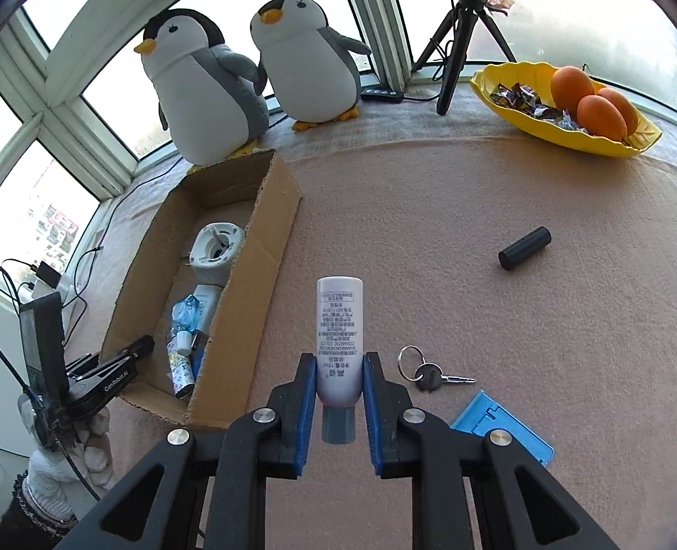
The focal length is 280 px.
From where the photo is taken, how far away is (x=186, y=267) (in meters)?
0.316

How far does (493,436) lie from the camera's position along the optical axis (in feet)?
0.206

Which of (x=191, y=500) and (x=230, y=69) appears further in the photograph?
(x=230, y=69)

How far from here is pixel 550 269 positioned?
18.7 centimetres

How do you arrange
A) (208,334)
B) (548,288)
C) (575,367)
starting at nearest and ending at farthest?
(575,367)
(548,288)
(208,334)

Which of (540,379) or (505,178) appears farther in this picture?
(505,178)

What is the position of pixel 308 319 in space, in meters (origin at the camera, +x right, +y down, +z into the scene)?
(-0.025, 0.037, 0.234)

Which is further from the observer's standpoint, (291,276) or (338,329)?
(291,276)

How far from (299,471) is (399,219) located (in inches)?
9.02

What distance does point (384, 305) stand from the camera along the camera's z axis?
0.720 ft

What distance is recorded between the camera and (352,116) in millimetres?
376

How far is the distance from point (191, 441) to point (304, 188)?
0.295 meters

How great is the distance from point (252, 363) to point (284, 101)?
356 mm

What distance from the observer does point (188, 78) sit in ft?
0.990

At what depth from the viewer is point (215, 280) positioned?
0.241 m

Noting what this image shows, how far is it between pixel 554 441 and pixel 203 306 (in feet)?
1.001

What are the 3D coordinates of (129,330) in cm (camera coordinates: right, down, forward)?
(-23.4, 5.9, 25.1)

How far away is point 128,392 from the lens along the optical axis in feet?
0.641

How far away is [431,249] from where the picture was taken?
231 mm

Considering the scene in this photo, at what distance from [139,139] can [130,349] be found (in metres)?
0.604

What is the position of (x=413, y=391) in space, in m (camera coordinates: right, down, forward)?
(0.052, 0.080, 0.181)

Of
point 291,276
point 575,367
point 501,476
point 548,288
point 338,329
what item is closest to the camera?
point 501,476

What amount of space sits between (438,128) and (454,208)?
14.3cm
